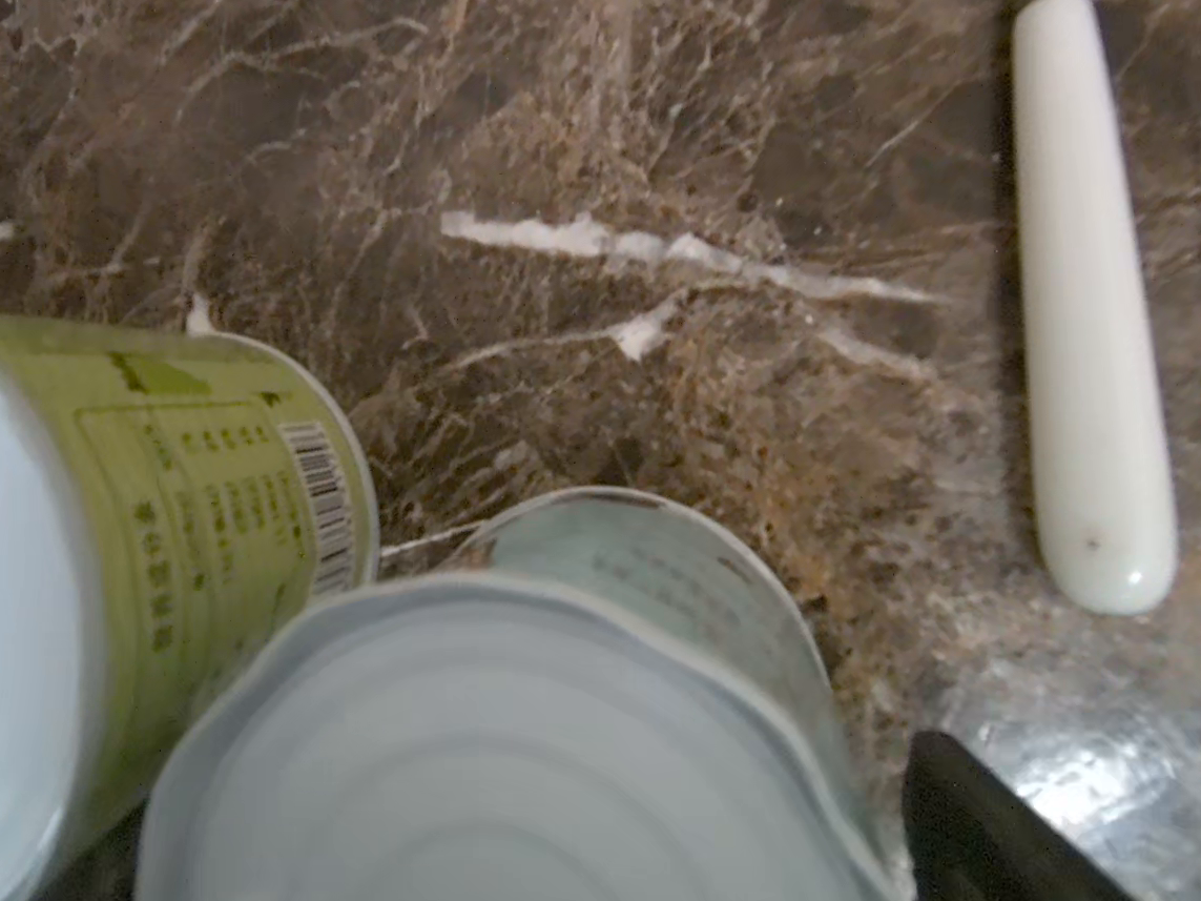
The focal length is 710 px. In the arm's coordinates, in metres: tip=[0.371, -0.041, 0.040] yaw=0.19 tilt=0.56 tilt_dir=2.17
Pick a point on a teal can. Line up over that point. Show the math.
Teal can: at (531, 784)
Going straight down, the gripper lands at: (572, 775)
Offset right in the image ≈ 0.004 m
Offset up in the image ≈ 0.015 m
Image right, in the arm's axes = (cos(yaw), sin(yaw)) = (cos(0.19), sin(0.19)) = (0.982, 0.189)
Image up, in the arm's axes = (-sin(yaw), cos(yaw)) = (-0.189, 0.982)
Move = offset right × image right + offset up × image up = 0.004 × (0.982, 0.189) + 0.015 × (-0.189, 0.982) = (0.001, 0.015) m
Target = tip + move = (0.371, -0.041) + (0.001, 0.015) = (0.372, -0.026) m
Length of the move = √(0.001² + 0.015²) = 0.015 m
Already lined up (within 0.02 m)? 0.015 < 0.02, so yes
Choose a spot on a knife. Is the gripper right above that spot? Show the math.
Knife: at (1088, 316)
Going straight down, the gripper lands at: (572, 775)
Offset right in the image ≈ 0.069 m
Offset up in the image ≈ 0.057 m
Image right, in the arm's axes = (cos(yaw), sin(yaw)) = (cos(0.19), sin(0.19)) = (0.982, 0.189)
Image up, in the arm's axes = (-sin(yaw), cos(yaw)) = (-0.189, 0.982)
Move = offset right × image right + offset up × image up = 0.069 × (0.982, 0.189) + 0.057 × (-0.189, 0.982) = (0.057, 0.069) m
Target = tip + move = (0.371, -0.041) + (0.057, 0.069) = (0.428, 0.028) m
Length of the move = √(0.057² + 0.069²) = 0.089 m
Lined up (within 0.02 m)? 0.089 ≥ 0.02, so no
